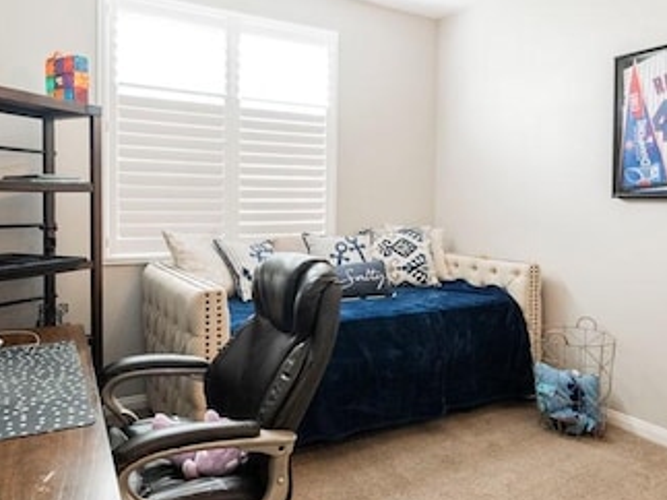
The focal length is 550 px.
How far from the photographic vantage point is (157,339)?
2.81 meters

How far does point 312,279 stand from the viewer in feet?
4.89

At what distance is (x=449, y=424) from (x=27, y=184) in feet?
7.80

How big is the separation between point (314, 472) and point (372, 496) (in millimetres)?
315

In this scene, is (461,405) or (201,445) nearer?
(201,445)

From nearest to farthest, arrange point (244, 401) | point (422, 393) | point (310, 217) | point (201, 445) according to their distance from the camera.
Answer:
point (201, 445) < point (244, 401) < point (422, 393) < point (310, 217)

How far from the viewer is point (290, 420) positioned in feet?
4.58

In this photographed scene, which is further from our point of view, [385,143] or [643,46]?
[385,143]

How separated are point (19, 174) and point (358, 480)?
2.22 m

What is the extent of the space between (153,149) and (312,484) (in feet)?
6.40

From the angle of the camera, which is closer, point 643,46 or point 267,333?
point 267,333

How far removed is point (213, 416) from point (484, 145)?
2738 millimetres

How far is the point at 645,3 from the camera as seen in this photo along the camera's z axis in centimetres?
276

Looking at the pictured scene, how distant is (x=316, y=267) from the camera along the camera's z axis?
152 cm

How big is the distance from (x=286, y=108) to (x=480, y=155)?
139 centimetres

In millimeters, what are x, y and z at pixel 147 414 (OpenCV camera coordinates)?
(-1008, 878, 3038)

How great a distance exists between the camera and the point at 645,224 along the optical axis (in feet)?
9.29

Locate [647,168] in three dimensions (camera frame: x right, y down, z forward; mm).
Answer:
(1587, -421, 2770)

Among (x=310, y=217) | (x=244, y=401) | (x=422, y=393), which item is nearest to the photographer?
(x=244, y=401)

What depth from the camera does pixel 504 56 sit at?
358cm

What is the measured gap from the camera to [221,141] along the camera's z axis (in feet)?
10.8

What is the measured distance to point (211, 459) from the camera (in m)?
1.50

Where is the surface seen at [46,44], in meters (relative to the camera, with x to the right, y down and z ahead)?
(-1.49, -1.07, 2.76)
